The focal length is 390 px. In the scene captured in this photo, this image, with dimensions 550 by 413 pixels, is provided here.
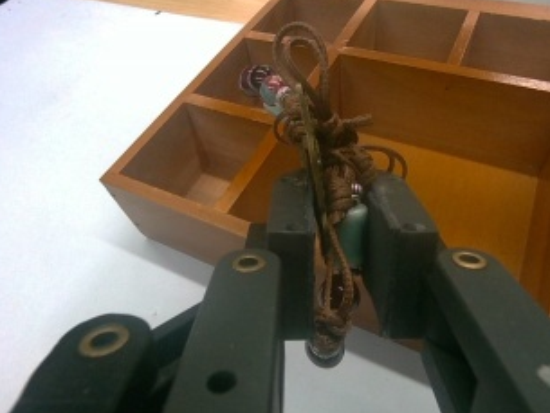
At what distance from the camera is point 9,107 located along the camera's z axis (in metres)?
0.334

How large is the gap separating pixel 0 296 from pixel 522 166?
0.293 m

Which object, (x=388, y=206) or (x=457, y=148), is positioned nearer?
(x=388, y=206)

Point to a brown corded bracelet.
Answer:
(323, 170)

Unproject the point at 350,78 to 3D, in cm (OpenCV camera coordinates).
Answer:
(4.4, -7.4, 22.2)

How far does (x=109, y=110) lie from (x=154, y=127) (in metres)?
0.129

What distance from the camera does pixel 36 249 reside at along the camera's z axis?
0.238 meters

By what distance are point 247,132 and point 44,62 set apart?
27.2cm

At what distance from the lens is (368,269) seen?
9.1cm

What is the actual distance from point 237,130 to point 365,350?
12.5 cm

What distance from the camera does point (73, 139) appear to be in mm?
296

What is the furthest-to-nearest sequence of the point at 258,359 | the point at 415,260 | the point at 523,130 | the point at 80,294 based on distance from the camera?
the point at 80,294 → the point at 523,130 → the point at 415,260 → the point at 258,359

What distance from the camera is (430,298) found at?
0.247 ft

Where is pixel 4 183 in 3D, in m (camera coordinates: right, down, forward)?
(-0.181, -0.016, 0.279)

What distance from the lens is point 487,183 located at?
208mm

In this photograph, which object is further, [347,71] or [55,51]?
[55,51]

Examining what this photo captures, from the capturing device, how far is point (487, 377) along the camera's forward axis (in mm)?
52

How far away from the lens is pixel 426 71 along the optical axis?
196 mm
